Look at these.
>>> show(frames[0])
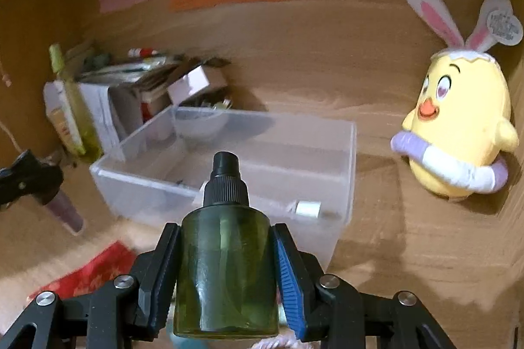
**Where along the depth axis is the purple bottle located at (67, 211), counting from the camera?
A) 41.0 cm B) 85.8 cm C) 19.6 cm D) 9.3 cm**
C

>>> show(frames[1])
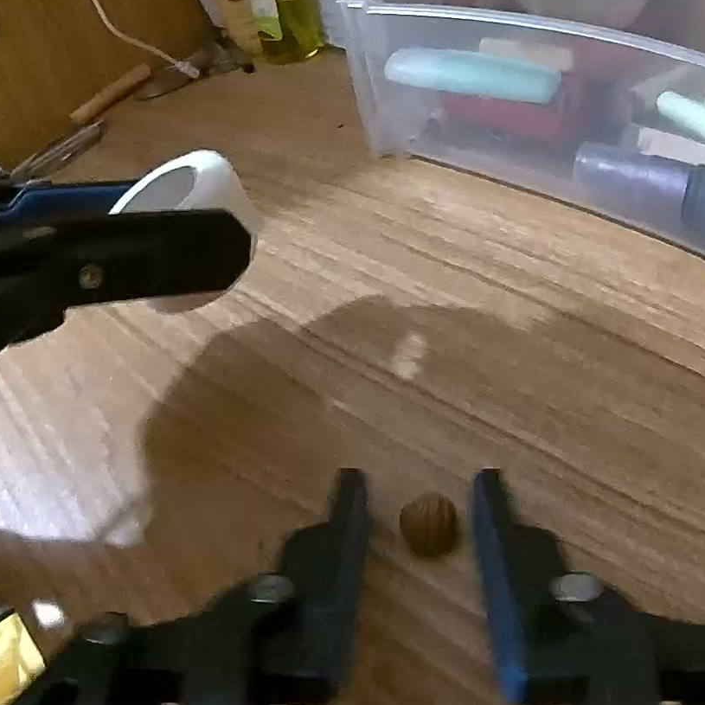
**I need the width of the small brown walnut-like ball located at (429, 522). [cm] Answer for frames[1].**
1.5 cm

